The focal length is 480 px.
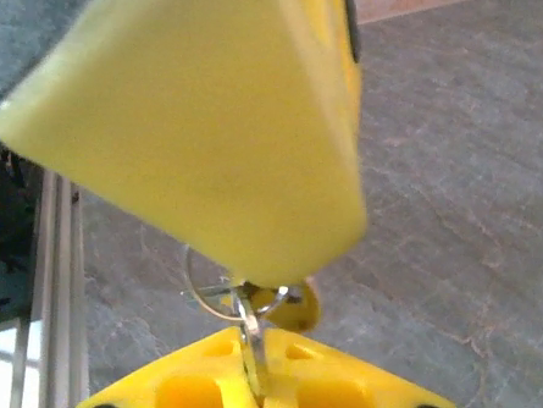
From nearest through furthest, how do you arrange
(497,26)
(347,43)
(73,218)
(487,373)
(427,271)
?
(347,43) < (487,373) < (427,271) < (73,218) < (497,26)

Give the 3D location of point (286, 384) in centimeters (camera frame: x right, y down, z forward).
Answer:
(0.2, 2.6, 7.1)

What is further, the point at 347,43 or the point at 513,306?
the point at 513,306

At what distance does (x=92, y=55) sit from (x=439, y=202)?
1.273ft

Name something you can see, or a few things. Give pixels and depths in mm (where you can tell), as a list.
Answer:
- wire ring (211, 292)
- key (251, 325): 82 mm

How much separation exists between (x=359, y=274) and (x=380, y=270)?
1.6 cm

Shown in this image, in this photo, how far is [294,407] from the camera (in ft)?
0.218

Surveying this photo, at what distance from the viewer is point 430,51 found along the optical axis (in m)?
0.575

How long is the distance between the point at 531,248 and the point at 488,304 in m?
0.064

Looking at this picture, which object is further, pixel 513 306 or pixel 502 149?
pixel 502 149

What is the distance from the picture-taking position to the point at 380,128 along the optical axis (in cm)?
47.7

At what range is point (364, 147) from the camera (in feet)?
1.503

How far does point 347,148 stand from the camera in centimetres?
5.3

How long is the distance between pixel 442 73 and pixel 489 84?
0.053 meters

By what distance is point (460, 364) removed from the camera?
0.990 ft

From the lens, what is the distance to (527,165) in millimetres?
419

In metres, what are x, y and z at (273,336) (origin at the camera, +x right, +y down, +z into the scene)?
(0.000, 0.024, 0.087)

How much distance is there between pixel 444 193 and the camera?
1.328ft
